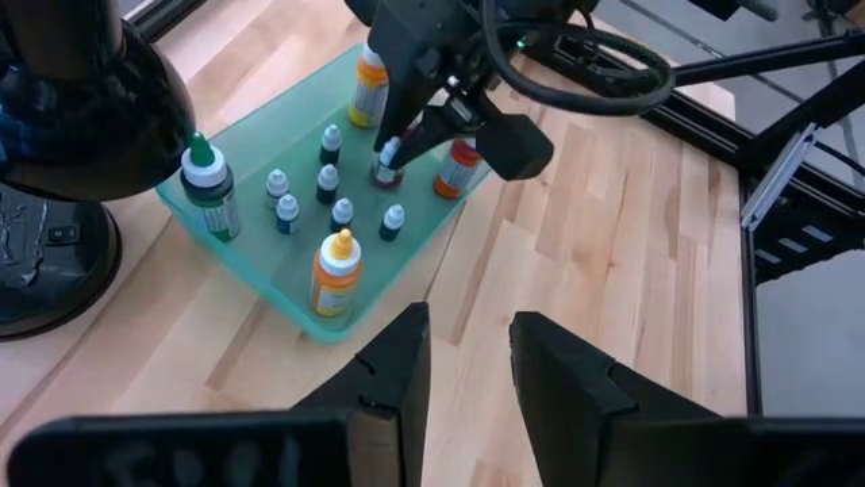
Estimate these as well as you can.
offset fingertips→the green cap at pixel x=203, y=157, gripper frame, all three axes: left by 0.167 metres / up by 0.013 metres / forward by 0.198 metres
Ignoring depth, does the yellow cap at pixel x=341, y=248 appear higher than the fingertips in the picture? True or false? true
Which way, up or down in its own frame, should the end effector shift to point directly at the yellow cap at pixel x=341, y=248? down
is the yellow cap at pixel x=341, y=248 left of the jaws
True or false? true
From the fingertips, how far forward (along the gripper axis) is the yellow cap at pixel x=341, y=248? roughly 0.177 metres
